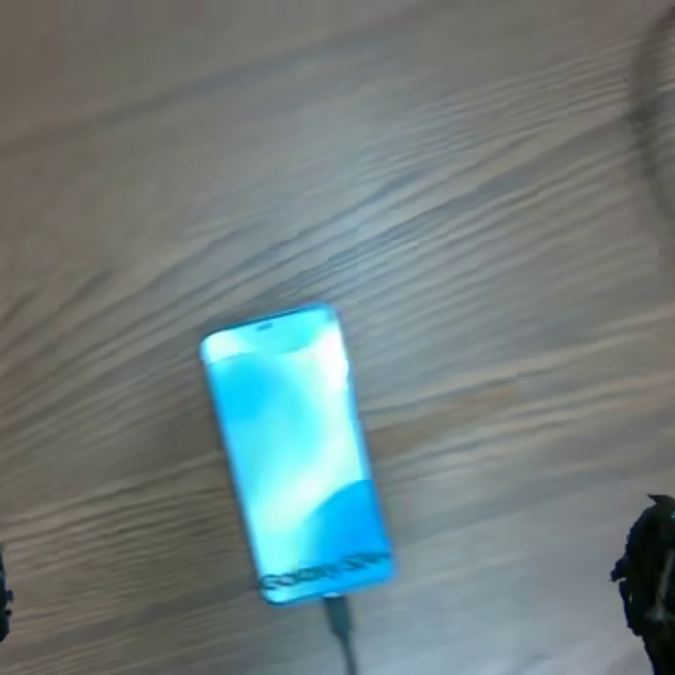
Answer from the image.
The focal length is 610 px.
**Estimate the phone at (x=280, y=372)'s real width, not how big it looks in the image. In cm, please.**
About 7.5 centimetres.

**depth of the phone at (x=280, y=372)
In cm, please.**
It's 34.1 centimetres away.

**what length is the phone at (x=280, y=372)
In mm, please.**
It comes to about 158 millimetres.

